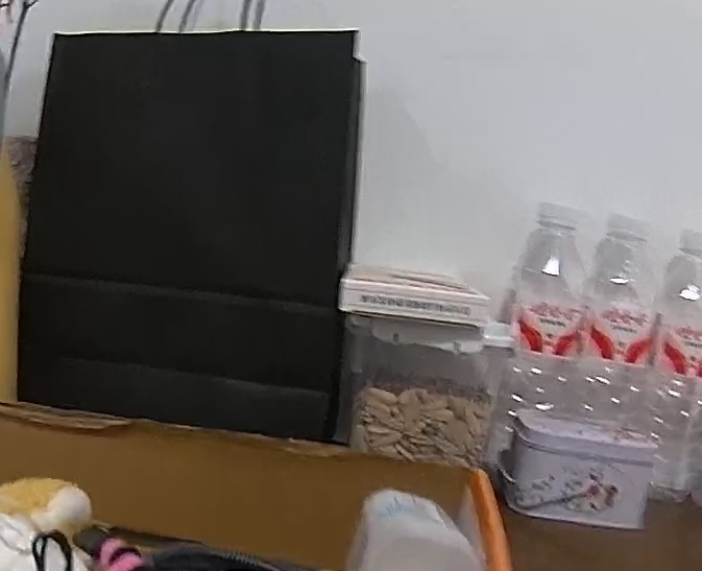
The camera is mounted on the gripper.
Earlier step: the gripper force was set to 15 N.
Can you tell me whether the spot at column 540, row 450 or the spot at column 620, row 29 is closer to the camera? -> the spot at column 540, row 450
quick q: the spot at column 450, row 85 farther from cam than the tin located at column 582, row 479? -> yep
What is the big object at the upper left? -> It is a black shopping bag with handles.
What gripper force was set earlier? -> 15 N
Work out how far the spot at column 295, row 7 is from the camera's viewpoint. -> roughly 0.663 m
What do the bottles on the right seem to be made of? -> Clear plastic
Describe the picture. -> A black paper bag, a clear container of seeds or nuts, plastic bottles and a small white tin stand against a pale wall, behind an open cardboard box holding a few items.
